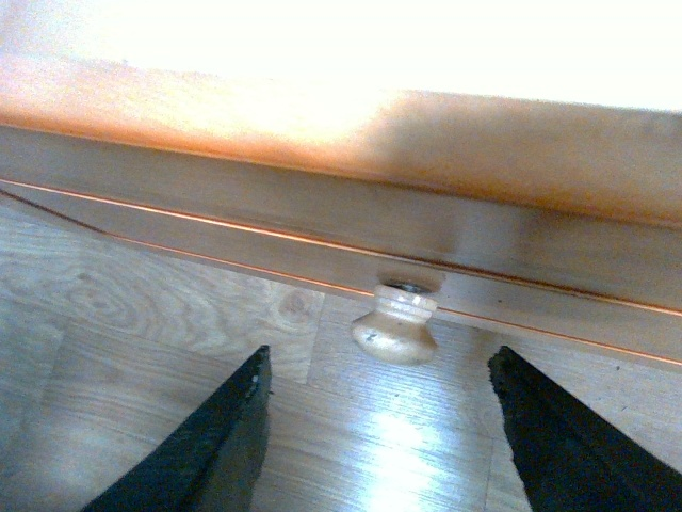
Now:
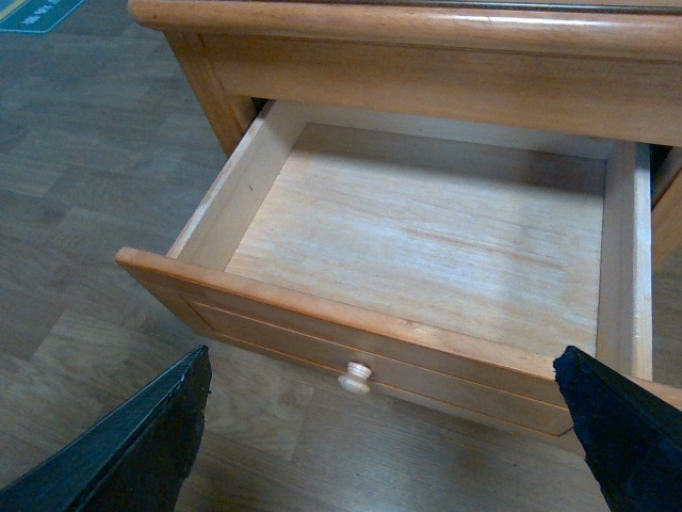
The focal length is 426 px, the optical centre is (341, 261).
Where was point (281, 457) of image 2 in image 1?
[293, 379]
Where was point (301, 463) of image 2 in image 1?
[319, 385]
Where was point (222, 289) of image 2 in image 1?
out of view
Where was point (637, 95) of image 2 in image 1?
out of view
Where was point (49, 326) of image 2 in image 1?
out of view
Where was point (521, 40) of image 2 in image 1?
out of view
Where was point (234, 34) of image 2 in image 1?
out of view
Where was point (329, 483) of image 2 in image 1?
[360, 408]
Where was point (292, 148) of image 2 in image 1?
out of view
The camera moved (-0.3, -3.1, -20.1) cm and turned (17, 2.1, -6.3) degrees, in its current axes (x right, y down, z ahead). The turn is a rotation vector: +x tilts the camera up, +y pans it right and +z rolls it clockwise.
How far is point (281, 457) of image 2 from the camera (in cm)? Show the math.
Match in image 1: (293, 379)
Lens distortion: small
Without the rotation = (293, 379) rotated by (-17, -2.1, 6.3) degrees = (247, 525)
Parallax in y = 525 - 457 = 68 px
Pixels from centre = 525 - 261 = 264 px
Depth = (focal length × move down - pixels from centre × move ahead) / parallax = (426 × (-3.1) - 264 × (-20.1)) / 68 = (-1320.6 - (-5306.4)) / 68 = 3985.8 / 68 = 58.6 cm
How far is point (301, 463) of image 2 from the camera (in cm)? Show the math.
Match in image 1: (319, 385)
Lens distortion: small
Without the rotation = (319, 385) rotated by (-17, -2.1, 6.3) degrees = (276, 536)
Parallax in y = 536 - 463 = 73 px
Pixels from centre = 536 - 261 = 275 px
Depth = (focal length × move down - pixels from centre × move ahead) / parallax = (426 × (-3.1) - 275 × (-20.1)) / 73 = (-1320.6 - (-5527.5)) / 73 = 4206.9 / 73 = 57.6 cm
